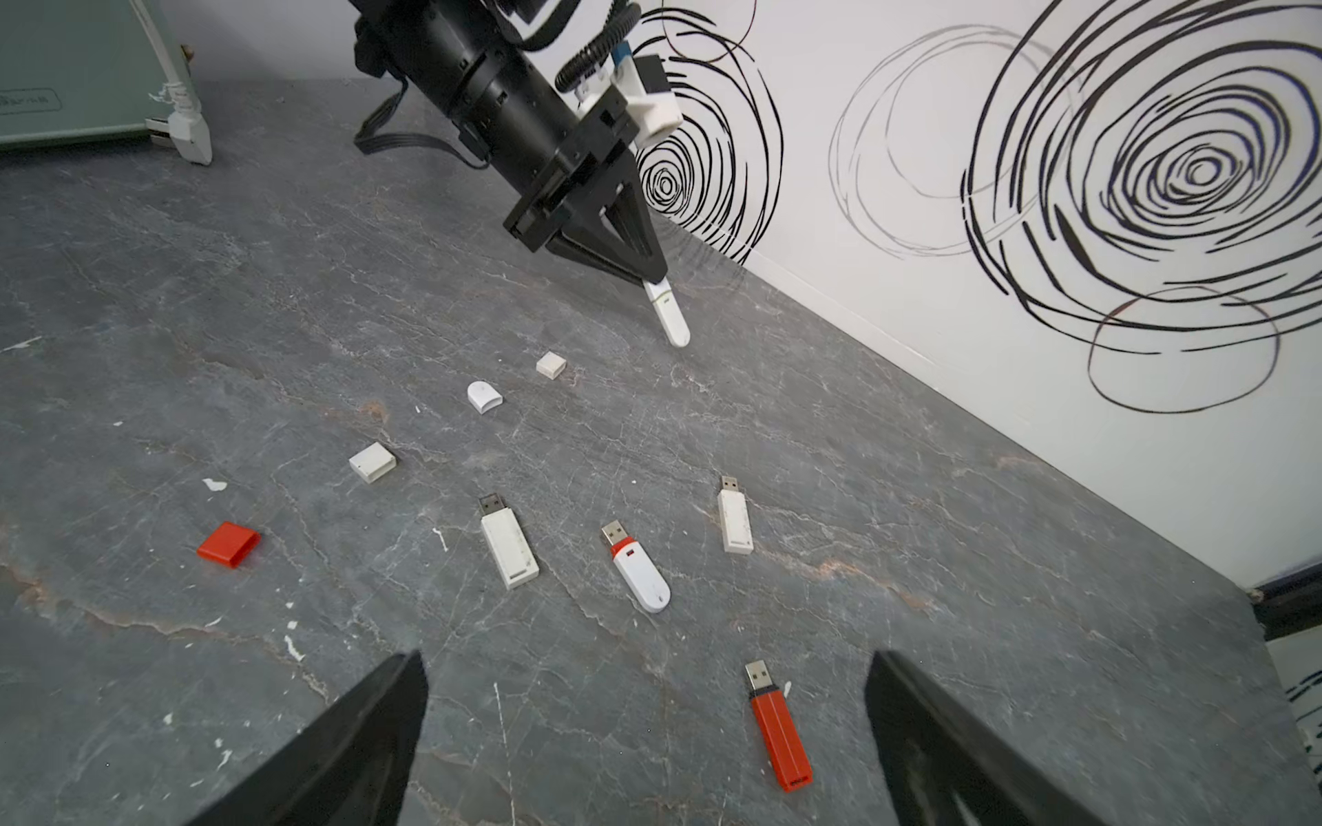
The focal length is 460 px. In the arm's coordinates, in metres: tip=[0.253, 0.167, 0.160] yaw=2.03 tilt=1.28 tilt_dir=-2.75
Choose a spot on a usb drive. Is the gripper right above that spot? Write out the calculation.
Usb drive: pixel (787, 755)
Where the gripper would land: (564, 803)
Offset right in the image ~ 0.105 m
Offset up in the image ~ 0.021 m
Image right, in the arm's axes = (cos(yaw), sin(yaw)) = (cos(2.03), sin(2.03)) = (-0.443, 0.896)
Image up, in the arm's axes = (-sin(yaw), cos(yaw)) = (-0.896, -0.443)
Move = offset right * image right + offset up * image up = 0.105 * (-0.443, 0.896) + 0.021 * (-0.896, -0.443) = (-0.065, 0.085) m
Target = tip + move = (0.253, 0.167) + (-0.065, 0.085) = (0.188, 0.252) m
Length of the move = sqrt((-0.065)**2 + 0.085**2) = 0.107 m
Lined up (within 0.02 m)? 0.107 >= 0.02, so no
